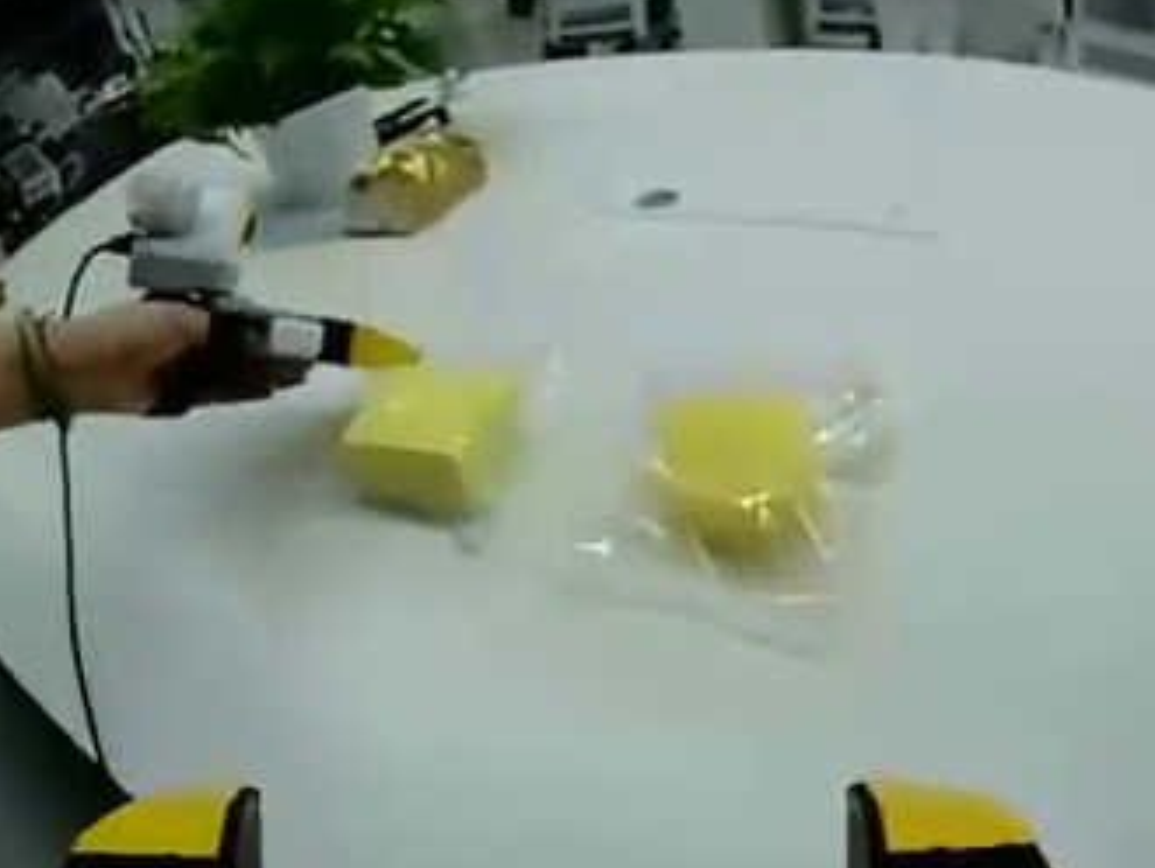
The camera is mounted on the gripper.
To set a cup down right next to the potted plant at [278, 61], which side of the image should it go on, right or left?
=> left
In standard image coordinates, where y grows downward, which of the potted plant or the yellow silicone block at [432, 428] has the larger y value?
=> the yellow silicone block
If an editor dragged the two together until they overlapped, respecting occlusion by depth, which of the yellow silicone block at [432, 428] or the potted plant would get covered?
=> the potted plant
In standard image coordinates, is the x value of the potted plant greater than half the image width?
=> no
If rows were numbered upward starting from the bottom edge, which of the potted plant or the yellow silicone block at [432, 428] would be in a higher-numbered row?
=> the potted plant
